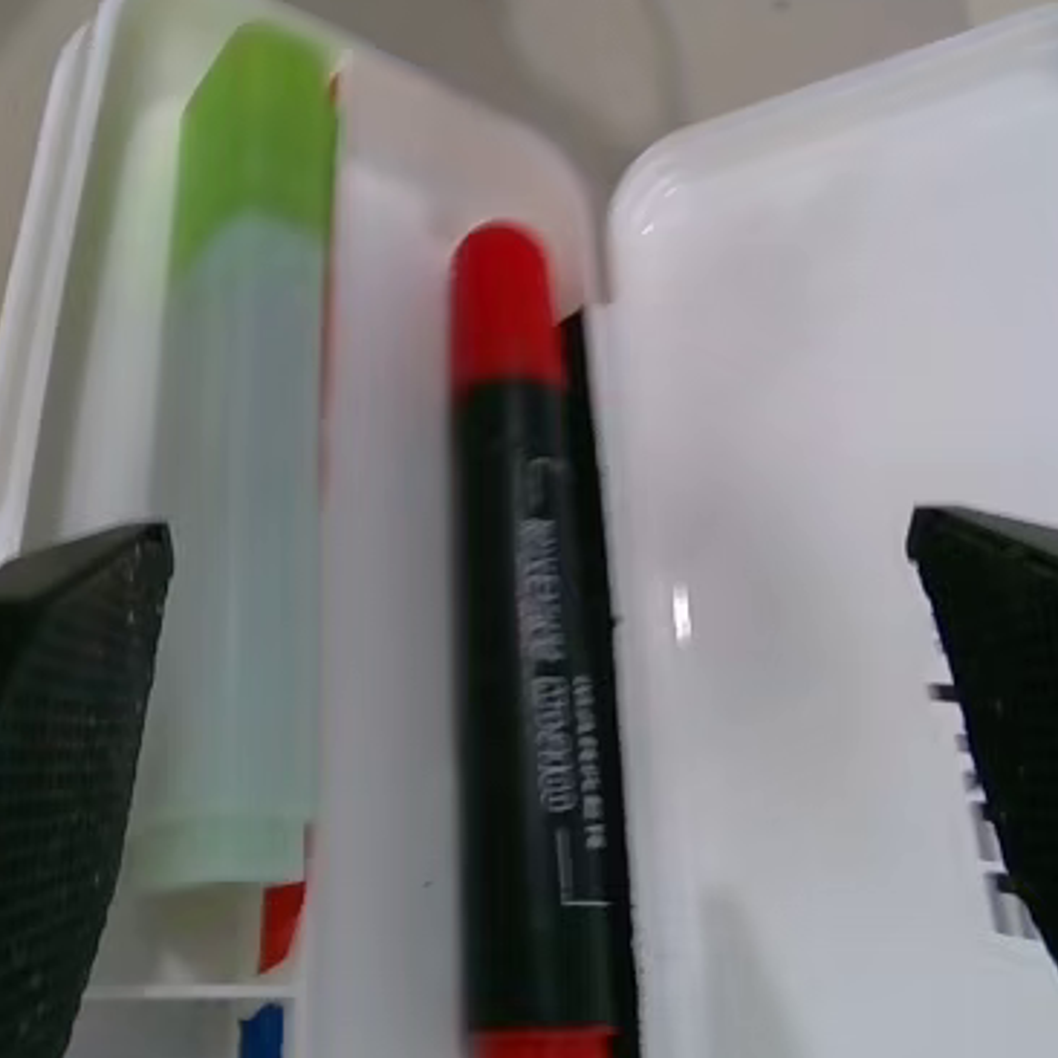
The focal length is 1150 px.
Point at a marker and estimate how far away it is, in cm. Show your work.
Pixel: (527, 787)
Opposite edges: (459, 659), (589, 656)
Size in the image = √((589 − 459)² + (659 − 656)²) = 130 px
Physical size ≈ 1.7 cm
Depth = focal length × physical size / size in the image = 1150 × 1.7 / 130 = 15.0 cm
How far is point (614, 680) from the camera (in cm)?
15.4
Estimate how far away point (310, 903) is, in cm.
13.8
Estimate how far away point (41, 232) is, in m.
0.152
